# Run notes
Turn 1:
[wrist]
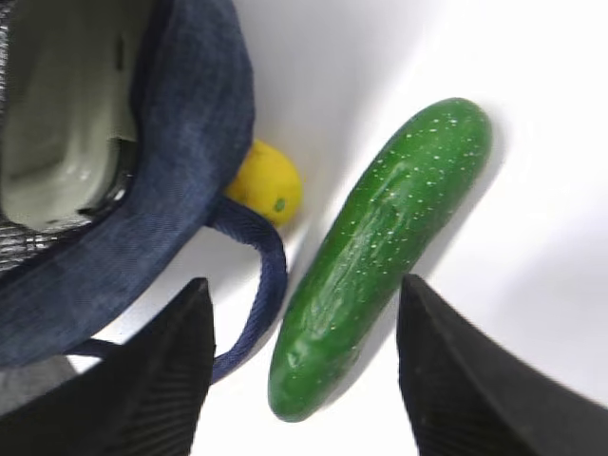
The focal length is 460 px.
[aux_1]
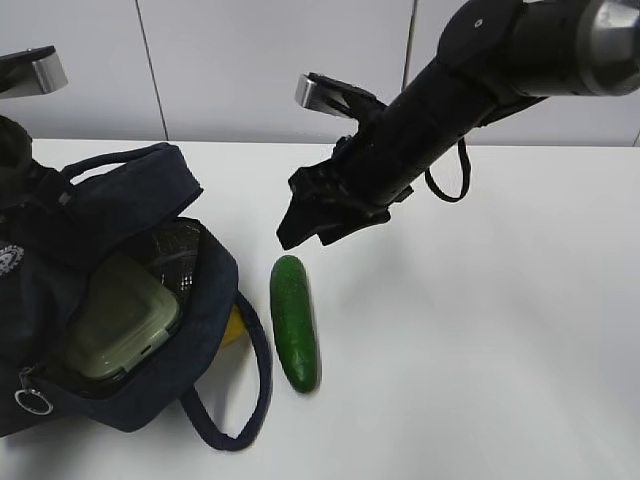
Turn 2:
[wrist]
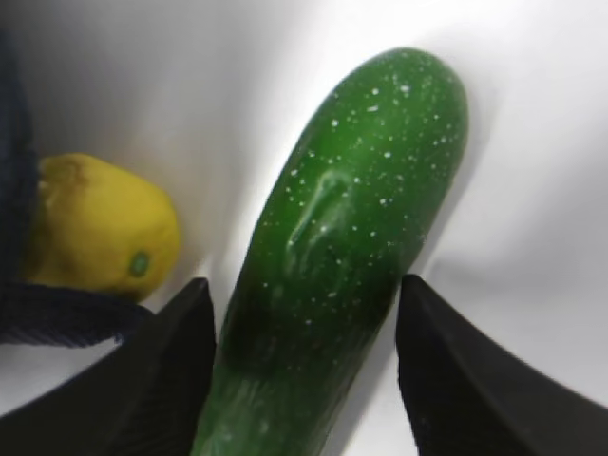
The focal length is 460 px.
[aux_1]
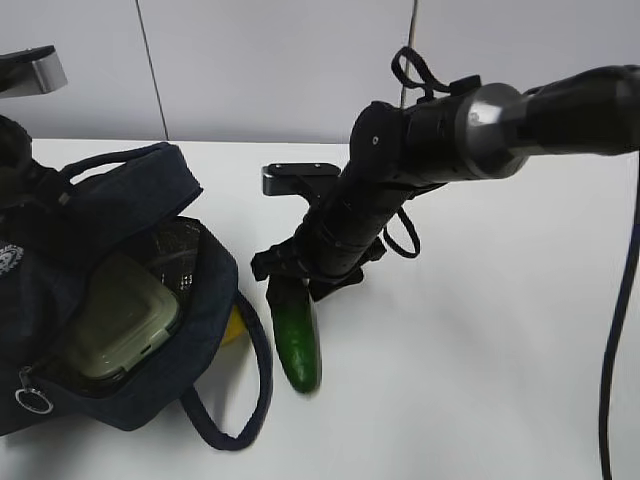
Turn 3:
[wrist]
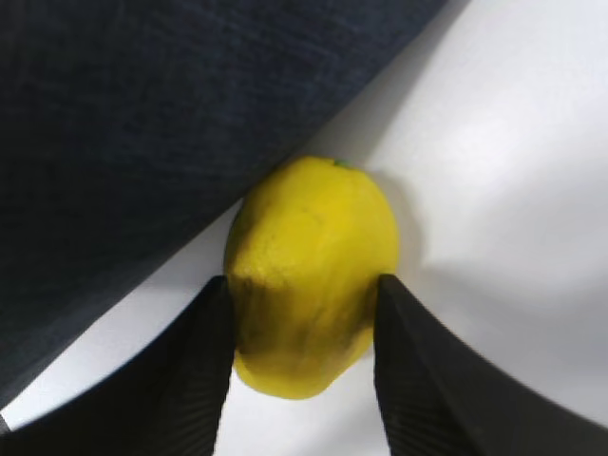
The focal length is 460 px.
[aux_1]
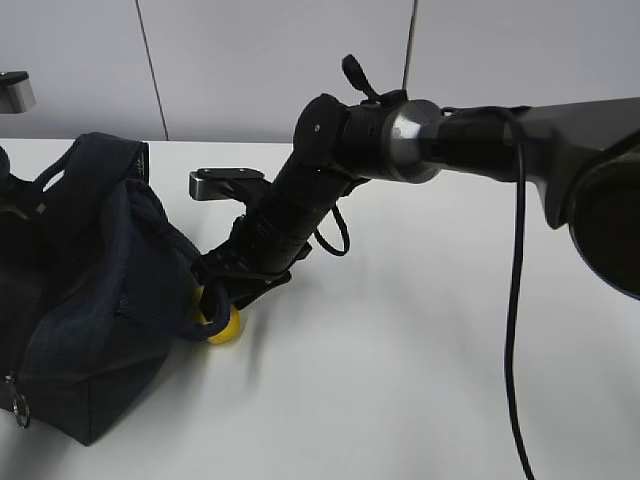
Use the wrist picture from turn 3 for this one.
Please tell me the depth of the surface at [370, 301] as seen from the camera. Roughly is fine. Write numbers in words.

one hundred twenty-six millimetres

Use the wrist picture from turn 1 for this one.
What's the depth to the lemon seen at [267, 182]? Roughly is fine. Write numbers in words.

two hundred twenty-three millimetres

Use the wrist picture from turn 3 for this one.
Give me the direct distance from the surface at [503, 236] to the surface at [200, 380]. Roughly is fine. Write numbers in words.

ninety millimetres

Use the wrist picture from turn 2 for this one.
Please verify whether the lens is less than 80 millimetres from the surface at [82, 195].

no

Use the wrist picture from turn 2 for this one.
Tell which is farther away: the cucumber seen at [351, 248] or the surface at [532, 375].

the cucumber seen at [351, 248]

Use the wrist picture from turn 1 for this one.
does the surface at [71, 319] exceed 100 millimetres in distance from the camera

yes

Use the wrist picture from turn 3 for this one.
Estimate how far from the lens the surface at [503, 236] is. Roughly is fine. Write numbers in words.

one hundred thirty millimetres

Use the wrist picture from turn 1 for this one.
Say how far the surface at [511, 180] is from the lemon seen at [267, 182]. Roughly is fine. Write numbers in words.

one hundred thirteen millimetres

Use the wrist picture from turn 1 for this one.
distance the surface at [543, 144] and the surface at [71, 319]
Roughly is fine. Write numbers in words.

two hundred fourteen millimetres

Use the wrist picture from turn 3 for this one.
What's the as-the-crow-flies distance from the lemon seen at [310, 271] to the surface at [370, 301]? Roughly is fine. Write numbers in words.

twenty-two millimetres

